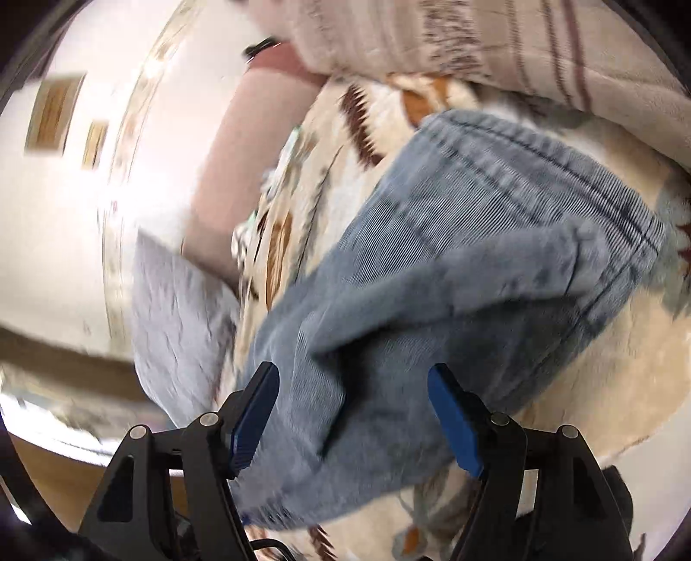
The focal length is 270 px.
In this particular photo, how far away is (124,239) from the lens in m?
0.75

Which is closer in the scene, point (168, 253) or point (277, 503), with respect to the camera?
point (277, 503)

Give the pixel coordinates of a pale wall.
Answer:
[64, 215]

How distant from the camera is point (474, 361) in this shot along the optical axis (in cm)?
11.9

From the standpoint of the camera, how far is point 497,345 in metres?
0.11

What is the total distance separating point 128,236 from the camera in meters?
0.75

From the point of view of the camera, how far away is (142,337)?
609 millimetres

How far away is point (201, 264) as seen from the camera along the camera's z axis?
0.67m

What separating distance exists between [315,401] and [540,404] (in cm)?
14.4

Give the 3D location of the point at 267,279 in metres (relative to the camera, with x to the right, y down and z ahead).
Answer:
(-0.143, -0.029, 0.450)

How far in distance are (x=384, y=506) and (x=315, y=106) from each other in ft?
2.06

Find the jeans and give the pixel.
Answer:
[454, 302]

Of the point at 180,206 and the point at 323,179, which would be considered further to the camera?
the point at 180,206

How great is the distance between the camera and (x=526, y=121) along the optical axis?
104mm

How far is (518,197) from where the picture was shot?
0.321ft

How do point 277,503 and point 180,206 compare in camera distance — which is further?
point 180,206

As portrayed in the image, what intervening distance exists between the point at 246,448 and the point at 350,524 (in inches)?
7.38

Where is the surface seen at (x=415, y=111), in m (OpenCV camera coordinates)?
(0.059, -0.166, 0.195)

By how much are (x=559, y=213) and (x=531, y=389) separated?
0.08 meters
